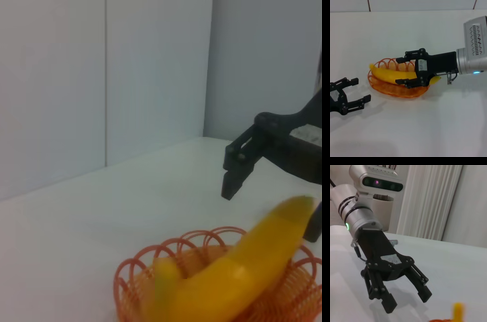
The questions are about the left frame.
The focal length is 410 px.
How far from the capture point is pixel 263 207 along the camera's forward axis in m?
0.57

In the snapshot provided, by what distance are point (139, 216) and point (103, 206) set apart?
0.06 m

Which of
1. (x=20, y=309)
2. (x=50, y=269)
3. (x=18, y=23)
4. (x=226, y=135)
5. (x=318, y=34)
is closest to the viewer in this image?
(x=20, y=309)

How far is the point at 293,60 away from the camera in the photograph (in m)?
0.89

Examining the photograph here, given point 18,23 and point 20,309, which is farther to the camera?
point 18,23

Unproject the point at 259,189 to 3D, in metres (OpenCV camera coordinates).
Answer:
(0.153, 0.044, 0.641)

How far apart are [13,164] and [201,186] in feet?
0.91

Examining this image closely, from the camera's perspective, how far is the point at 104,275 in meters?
0.38

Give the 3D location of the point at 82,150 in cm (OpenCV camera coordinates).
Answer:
(-12.7, -1.7, 65.4)

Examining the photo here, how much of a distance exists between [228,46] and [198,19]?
108 millimetres

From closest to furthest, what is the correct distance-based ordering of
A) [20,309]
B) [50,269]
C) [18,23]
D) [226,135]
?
[20,309] < [50,269] < [18,23] < [226,135]

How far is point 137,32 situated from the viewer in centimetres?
70.2

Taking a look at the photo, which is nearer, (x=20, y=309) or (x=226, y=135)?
(x=20, y=309)

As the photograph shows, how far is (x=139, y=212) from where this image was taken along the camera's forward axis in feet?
1.74

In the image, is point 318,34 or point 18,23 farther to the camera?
point 318,34

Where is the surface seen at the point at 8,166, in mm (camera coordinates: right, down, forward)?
(-202, 8, 539)

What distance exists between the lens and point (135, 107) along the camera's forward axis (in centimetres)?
75.2

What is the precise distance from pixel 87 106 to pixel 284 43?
47.9 cm

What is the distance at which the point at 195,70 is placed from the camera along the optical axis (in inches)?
36.10

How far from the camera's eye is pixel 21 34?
0.51 meters

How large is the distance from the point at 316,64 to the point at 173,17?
317 mm

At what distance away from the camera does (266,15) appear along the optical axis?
0.89 m

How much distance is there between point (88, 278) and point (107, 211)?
0.16 metres
